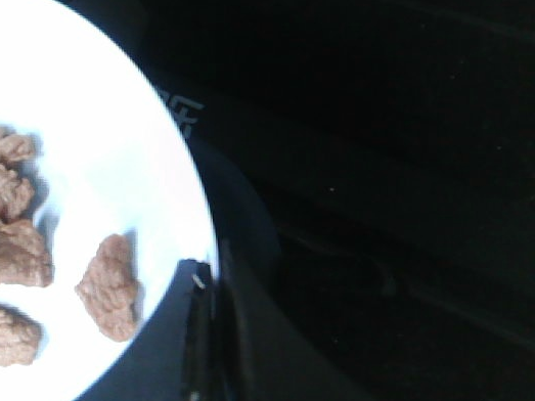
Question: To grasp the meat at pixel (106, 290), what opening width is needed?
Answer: 1.6 cm

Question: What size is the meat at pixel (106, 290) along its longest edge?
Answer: 2.5 cm

